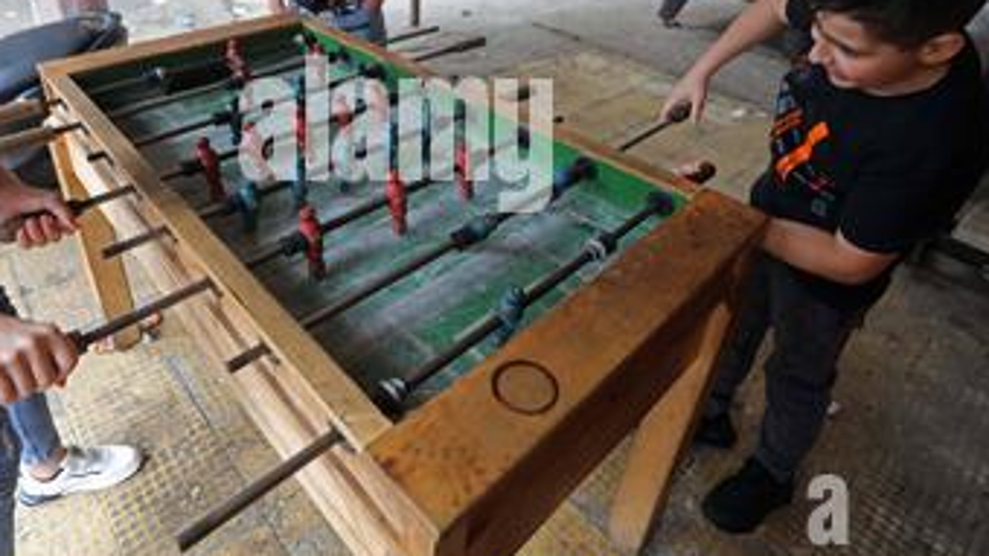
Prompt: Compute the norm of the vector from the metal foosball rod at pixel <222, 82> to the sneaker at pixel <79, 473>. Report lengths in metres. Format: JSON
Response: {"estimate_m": 0.94}

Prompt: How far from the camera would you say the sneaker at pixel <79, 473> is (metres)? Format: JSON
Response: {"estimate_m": 1.66}

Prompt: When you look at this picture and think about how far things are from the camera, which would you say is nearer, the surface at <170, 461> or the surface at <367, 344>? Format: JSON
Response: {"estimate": "surface at <367, 344>"}

